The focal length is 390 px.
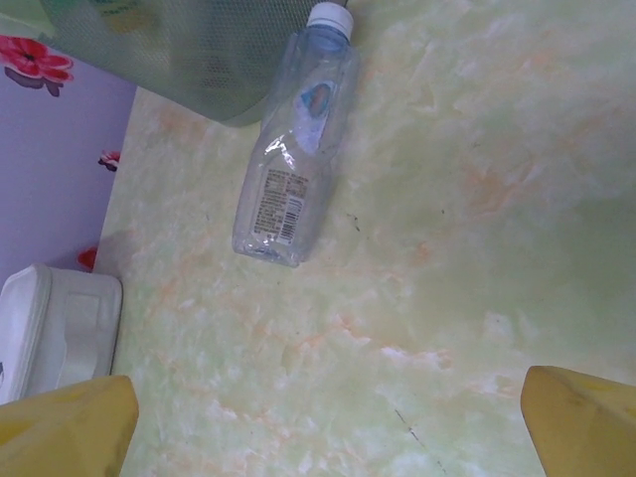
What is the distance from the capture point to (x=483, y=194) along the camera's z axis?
0.660ft

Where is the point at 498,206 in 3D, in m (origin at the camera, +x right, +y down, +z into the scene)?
(0.090, -0.017, 0.194)

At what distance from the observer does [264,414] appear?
26.9cm

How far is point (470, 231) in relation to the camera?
20.2 cm

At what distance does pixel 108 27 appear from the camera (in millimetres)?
249

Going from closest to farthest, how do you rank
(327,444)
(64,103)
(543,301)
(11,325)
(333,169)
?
(543,301) < (327,444) < (333,169) < (11,325) < (64,103)

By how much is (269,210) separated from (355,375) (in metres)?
0.11

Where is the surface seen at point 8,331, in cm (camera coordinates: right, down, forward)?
(-37.8, 11.2, 46.4)

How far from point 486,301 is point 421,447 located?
0.08 metres

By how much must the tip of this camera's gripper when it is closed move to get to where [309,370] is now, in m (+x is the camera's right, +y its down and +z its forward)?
(-0.009, 0.049, 0.159)

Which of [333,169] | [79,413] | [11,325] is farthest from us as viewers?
[11,325]

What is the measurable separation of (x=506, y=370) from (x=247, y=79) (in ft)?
0.90

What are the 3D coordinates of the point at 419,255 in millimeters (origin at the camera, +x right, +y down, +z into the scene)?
(56, 9, 218)

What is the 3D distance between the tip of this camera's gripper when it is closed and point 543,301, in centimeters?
12.5

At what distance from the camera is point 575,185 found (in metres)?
0.17

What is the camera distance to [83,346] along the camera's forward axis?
42.6cm

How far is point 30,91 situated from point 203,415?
58.8cm

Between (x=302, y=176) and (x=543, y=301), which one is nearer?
(x=543, y=301)

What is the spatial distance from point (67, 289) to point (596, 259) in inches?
19.33

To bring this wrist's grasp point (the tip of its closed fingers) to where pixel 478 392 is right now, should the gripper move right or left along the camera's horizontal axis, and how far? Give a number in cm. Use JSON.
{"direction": "right", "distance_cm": 7.2}

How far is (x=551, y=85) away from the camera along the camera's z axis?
0.19 meters

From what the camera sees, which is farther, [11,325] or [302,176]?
[11,325]

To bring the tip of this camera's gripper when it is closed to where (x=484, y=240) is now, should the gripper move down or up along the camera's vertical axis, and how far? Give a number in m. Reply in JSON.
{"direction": "up", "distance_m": 0.036}

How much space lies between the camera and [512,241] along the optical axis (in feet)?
0.61

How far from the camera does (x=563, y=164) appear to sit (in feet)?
0.58

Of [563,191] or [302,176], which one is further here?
[302,176]

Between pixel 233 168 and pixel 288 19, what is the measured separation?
0.471 feet
